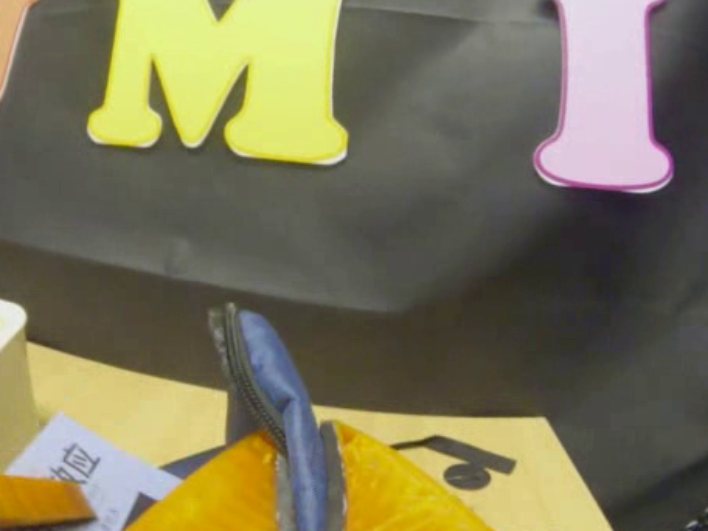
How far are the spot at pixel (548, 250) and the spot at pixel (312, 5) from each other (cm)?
Approximately 41.3 cm.

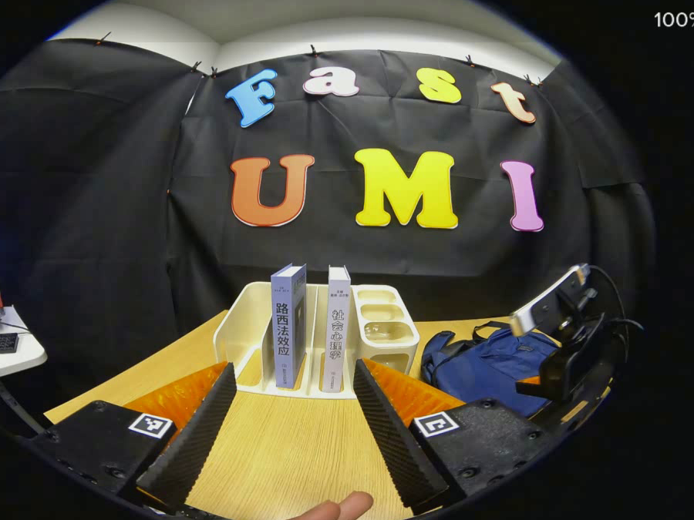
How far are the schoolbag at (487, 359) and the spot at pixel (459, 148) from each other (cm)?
Approximately 75.3 cm.

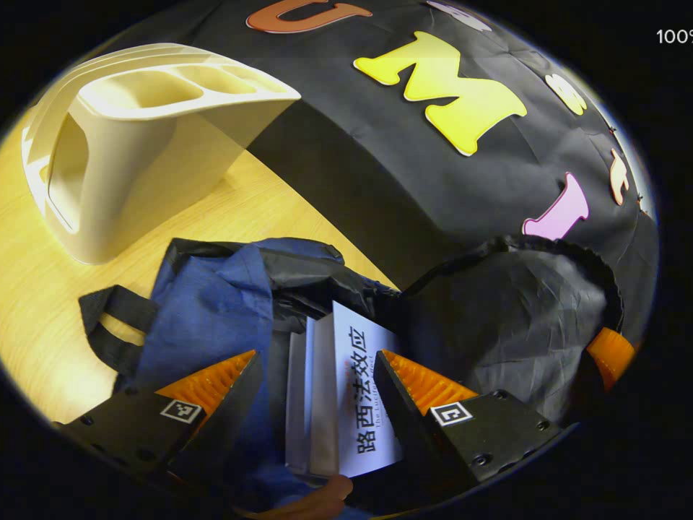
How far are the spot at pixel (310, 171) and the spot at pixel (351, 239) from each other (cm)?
Approximately 19.5 cm.

